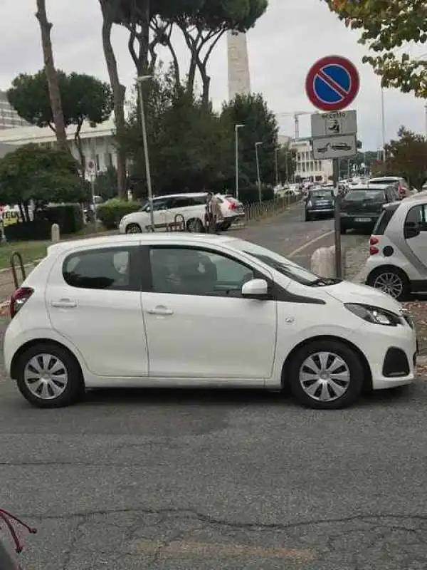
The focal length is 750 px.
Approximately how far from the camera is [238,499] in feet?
14.2

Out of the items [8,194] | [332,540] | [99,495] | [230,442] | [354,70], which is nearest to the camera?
[332,540]

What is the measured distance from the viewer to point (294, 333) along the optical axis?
20.1 ft

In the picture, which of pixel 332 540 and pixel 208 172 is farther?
pixel 208 172

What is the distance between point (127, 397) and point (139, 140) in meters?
36.8

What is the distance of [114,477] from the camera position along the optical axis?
4820 mm

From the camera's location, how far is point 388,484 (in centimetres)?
448

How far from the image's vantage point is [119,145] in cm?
4316

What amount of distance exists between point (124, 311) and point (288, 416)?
164 centimetres

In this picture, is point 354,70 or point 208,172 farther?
point 208,172

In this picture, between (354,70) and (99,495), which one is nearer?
(99,495)

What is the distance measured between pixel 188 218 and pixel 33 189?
9.38m

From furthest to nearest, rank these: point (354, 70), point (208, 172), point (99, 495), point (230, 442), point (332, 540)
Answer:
1. point (208, 172)
2. point (354, 70)
3. point (230, 442)
4. point (99, 495)
5. point (332, 540)

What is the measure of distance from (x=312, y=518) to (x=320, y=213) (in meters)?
33.0

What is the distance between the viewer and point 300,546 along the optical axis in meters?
3.71

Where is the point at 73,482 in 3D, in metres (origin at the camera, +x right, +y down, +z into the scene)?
(-0.89, 1.25, 4.77)

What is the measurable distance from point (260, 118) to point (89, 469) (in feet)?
199

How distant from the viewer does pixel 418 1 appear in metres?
10.1

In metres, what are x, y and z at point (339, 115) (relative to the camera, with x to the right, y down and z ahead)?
(1.49, -2.02, 8.95)

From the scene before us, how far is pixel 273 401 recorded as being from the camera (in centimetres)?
653

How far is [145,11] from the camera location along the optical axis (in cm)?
4562

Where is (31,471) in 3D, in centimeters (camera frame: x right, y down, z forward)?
(-121, 124, 503)

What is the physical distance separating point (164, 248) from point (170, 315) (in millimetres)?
624
